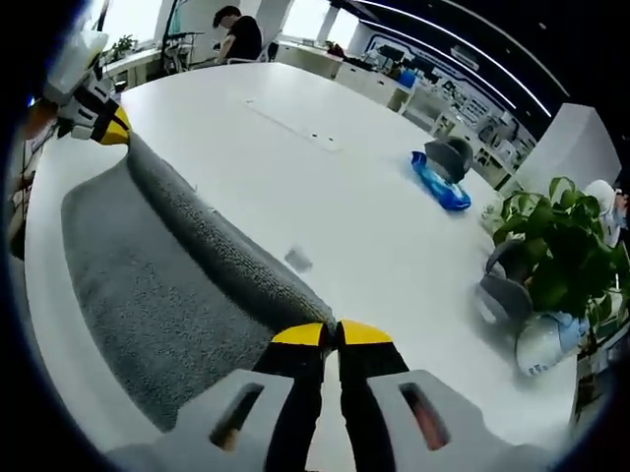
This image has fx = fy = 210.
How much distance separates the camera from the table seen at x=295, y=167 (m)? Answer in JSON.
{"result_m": 0.289}
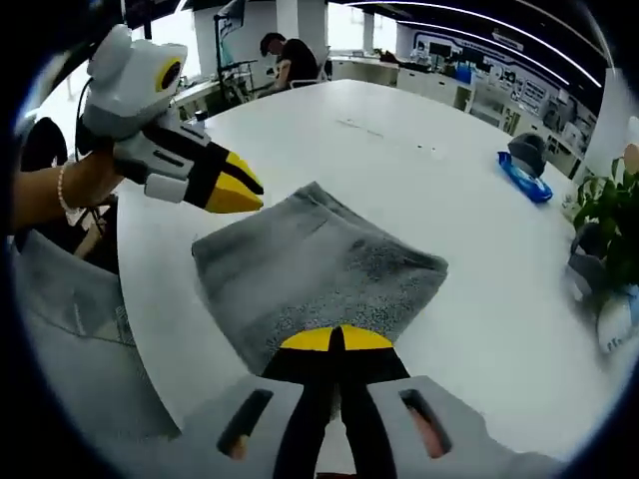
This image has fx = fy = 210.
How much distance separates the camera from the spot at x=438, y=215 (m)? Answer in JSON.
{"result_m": 0.266}
